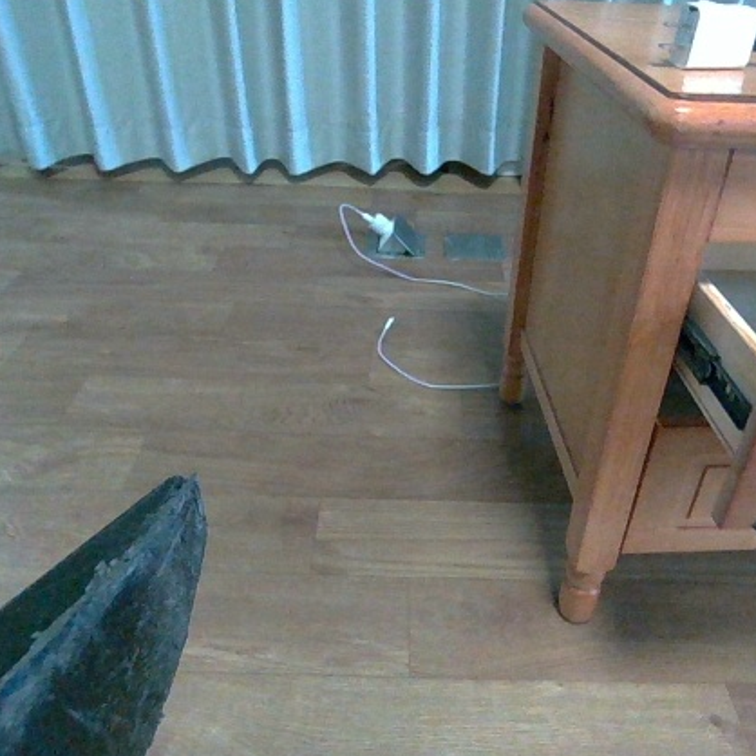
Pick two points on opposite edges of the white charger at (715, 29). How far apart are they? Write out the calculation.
True size ≈ 3.8 cm
Opposite edges: (715, 2), (715, 67)
Size in the image = 67 - 2 = 65 px
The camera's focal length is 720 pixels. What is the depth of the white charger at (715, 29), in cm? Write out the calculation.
Distance from the camera = focal length * true size / size in the image = 720 * 3.8 / 65 = 42.1 cm
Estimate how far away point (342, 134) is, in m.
1.690
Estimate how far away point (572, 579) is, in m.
0.680
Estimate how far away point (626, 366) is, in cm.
51.7
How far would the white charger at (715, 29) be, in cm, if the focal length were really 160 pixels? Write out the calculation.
Distance from the camera = focal length * true size / size in the image = 160 * 3.8 / 65 = 9.4 cm
